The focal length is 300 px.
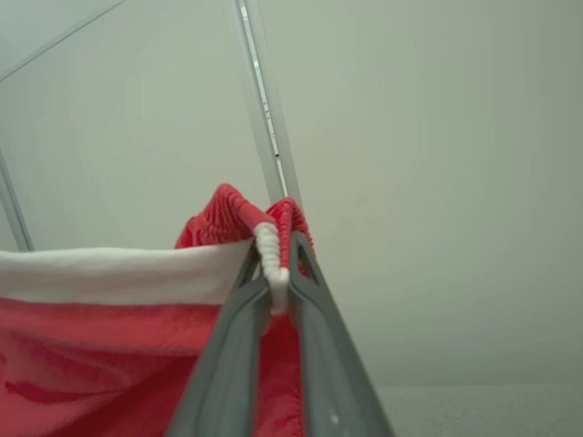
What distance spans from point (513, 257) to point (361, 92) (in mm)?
459

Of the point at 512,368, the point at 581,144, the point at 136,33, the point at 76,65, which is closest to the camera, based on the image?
the point at 581,144

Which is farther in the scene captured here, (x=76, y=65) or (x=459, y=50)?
(x=76, y=65)

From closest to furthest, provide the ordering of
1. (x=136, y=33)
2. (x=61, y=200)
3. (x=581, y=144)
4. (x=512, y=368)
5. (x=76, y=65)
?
(x=581, y=144) → (x=512, y=368) → (x=136, y=33) → (x=76, y=65) → (x=61, y=200)

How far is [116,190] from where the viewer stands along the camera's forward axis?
87.5 centimetres

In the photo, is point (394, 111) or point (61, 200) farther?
point (61, 200)

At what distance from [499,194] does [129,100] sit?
93.3 cm

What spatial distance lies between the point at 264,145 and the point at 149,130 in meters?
0.35

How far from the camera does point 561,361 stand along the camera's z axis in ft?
2.09

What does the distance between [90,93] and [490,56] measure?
3.313ft

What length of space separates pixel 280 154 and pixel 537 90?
0.51m

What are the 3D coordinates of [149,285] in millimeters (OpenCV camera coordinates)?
(-56, 27, 114)

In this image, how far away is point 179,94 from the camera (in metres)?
0.76

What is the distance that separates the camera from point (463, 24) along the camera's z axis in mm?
573

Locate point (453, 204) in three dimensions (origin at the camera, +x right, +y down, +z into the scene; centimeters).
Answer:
(33.4, -2.9, 63.9)

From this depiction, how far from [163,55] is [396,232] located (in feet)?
2.40

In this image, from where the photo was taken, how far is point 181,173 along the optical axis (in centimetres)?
80.2

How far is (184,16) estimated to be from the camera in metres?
0.71

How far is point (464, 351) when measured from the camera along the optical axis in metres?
0.69

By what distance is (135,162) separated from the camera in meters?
0.84

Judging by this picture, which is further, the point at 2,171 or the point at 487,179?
the point at 2,171

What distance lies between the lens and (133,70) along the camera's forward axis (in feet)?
2.57

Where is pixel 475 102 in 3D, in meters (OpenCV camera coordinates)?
(0.355, -0.225, 0.594)
